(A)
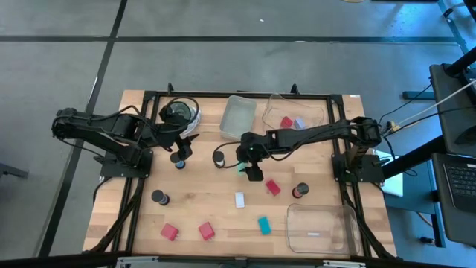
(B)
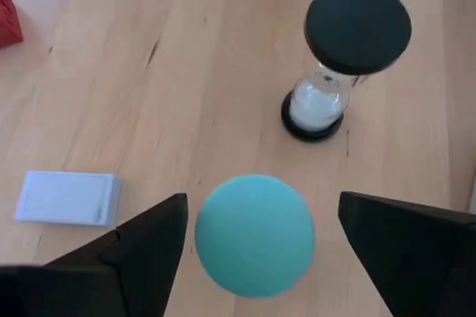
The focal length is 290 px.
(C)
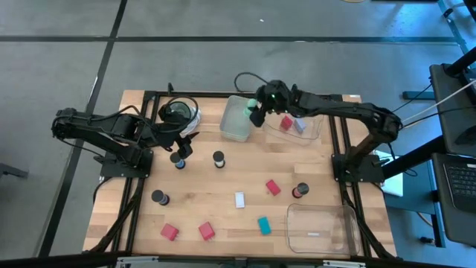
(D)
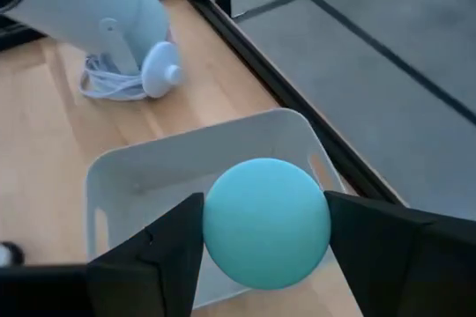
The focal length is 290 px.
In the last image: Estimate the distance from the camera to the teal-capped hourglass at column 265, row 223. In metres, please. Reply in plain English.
From the lens, the teal-capped hourglass at column 265, row 223 is about 0.095 metres away.
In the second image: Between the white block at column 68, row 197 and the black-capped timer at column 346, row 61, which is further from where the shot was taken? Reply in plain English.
Of the pair the black-capped timer at column 346, row 61 and the white block at column 68, row 197, the one farther out is the white block.
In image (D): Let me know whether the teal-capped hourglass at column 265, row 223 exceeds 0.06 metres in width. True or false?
False
